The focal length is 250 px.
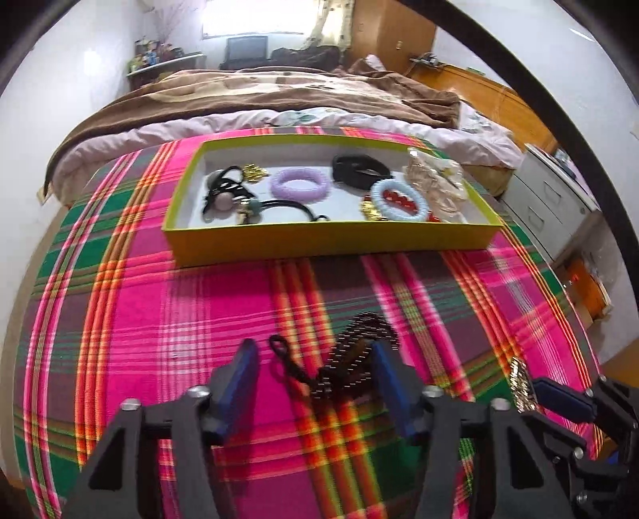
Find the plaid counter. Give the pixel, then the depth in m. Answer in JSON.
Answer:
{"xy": [159, 320], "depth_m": 0.126}

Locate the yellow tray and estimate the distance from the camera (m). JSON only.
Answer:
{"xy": [331, 240], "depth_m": 0.157}

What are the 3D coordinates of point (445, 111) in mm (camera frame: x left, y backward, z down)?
(-622, -860, -808)

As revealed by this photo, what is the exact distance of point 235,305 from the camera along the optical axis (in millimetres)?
140

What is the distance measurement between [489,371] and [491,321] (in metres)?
0.043

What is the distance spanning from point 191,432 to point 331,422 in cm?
7.3

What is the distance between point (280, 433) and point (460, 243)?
7.78 inches

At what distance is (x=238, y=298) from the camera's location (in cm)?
14.3

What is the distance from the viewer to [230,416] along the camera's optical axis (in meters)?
0.069

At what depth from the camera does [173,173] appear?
0.226m

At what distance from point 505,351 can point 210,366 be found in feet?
0.656

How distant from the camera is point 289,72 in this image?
1274mm

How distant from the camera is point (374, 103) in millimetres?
796

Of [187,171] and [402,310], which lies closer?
[402,310]

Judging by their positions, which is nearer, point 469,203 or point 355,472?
point 355,472

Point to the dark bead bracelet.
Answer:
(351,367)

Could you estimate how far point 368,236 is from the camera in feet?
0.524

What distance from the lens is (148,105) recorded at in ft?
1.663

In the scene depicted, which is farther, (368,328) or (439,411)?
(368,328)

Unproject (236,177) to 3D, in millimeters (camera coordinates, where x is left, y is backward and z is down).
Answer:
(80, -220, -101)
